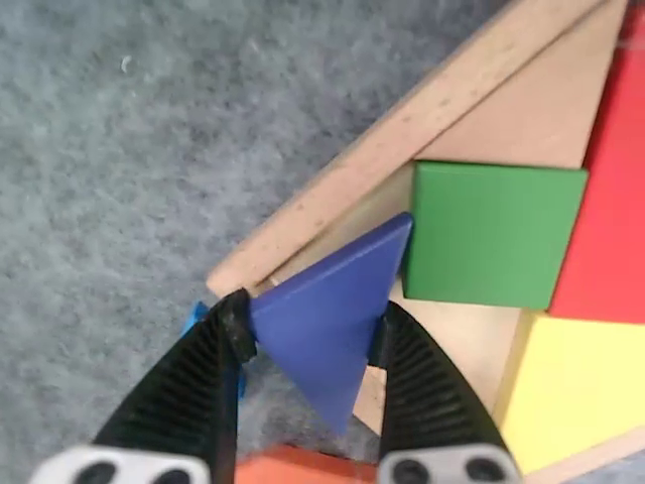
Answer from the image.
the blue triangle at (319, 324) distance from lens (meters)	0.115
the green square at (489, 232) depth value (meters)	0.109
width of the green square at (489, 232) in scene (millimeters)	37
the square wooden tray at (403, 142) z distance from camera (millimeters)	101
